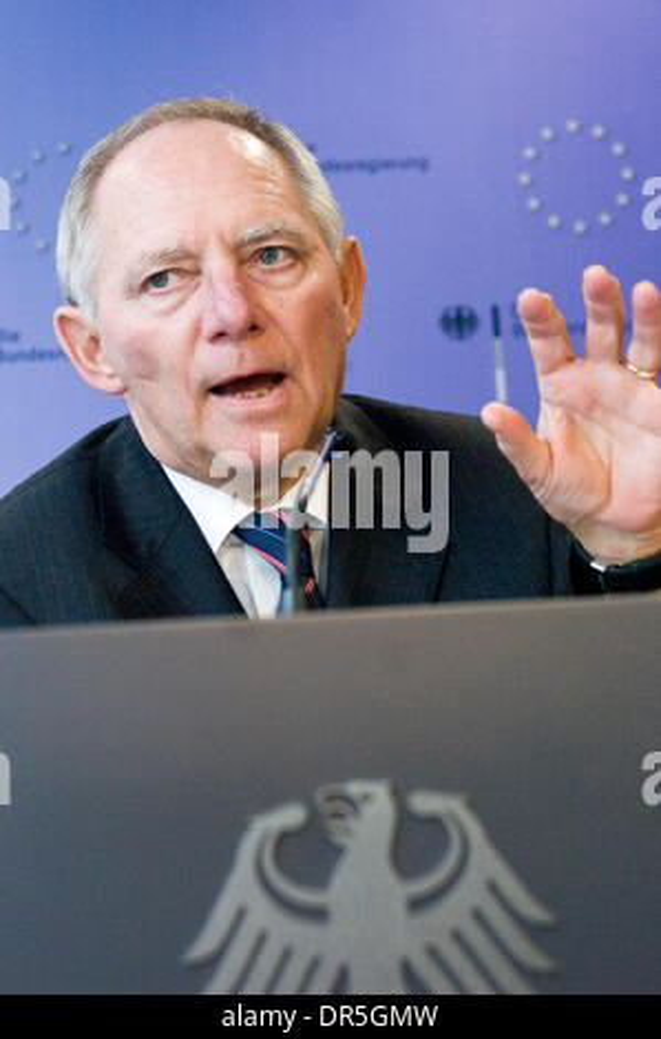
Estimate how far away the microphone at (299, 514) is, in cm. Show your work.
Edge pixels: (327, 433), (297, 613)
Actual span across the view ≈ 8.6 cm
Span in the image = √((327 − 297)² + (613 − 433)²) = 182 px
Focal length ≈ 4920 px
Depth = focal length × actual span ÷ span in the image = 4920 × 8.6 ÷ 182 = 232.5 cm
